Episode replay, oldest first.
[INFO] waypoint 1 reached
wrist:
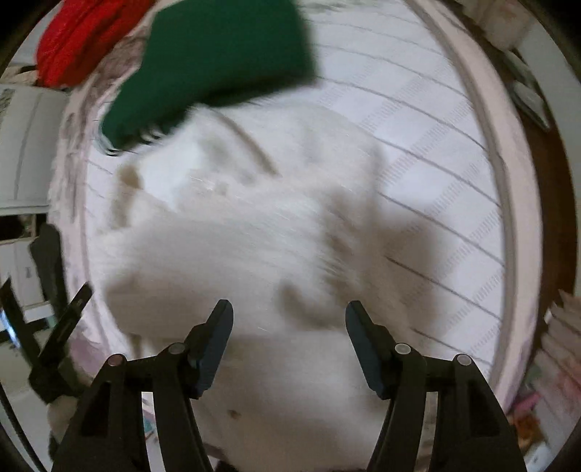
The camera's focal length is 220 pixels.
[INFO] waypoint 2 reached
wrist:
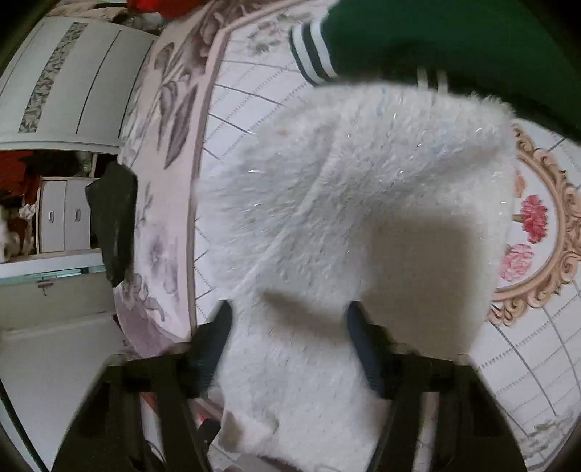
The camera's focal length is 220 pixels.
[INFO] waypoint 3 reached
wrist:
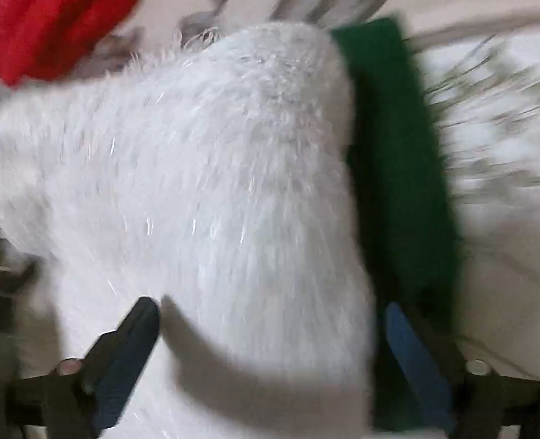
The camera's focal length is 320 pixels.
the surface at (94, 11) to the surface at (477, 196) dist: 78.7 cm
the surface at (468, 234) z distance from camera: 16.7 cm
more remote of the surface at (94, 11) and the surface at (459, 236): the surface at (94, 11)
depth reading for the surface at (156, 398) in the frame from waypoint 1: 4.7 cm
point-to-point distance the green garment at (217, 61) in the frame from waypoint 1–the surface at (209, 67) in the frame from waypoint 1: 1.2 cm
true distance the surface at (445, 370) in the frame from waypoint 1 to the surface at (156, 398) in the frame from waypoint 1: 10.1 cm
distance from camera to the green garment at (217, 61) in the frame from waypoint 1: 16.5 cm
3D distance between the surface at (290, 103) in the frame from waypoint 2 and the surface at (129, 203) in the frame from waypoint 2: 35.8 cm
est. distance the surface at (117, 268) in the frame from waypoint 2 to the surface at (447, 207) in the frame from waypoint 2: 52.1 cm
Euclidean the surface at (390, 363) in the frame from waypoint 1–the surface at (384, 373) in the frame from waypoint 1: 0.5 cm
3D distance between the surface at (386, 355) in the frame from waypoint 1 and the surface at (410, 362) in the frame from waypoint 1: 1.0 cm
